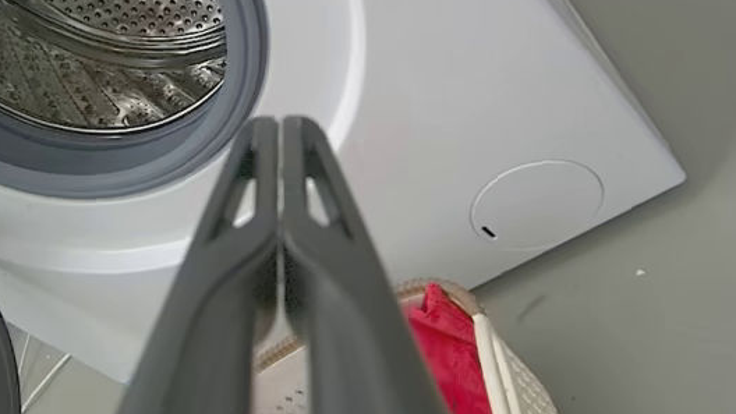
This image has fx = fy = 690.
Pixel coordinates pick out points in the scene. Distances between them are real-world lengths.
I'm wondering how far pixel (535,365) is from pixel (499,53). 30.3 centimeters
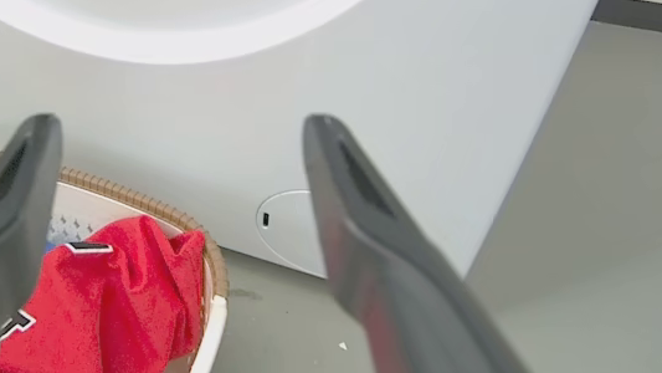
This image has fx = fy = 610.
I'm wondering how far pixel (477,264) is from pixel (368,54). 32.3 centimeters
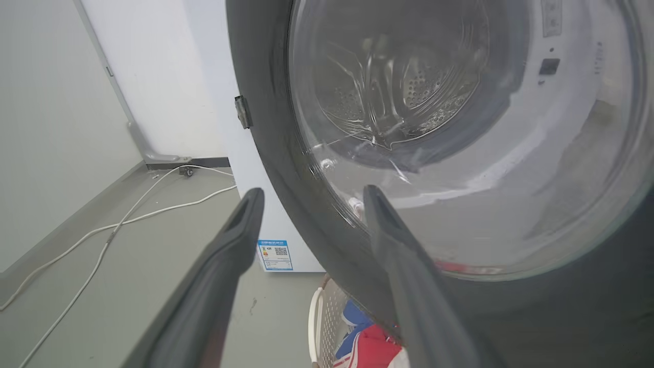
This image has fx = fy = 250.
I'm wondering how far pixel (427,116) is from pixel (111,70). 117.4 centimeters
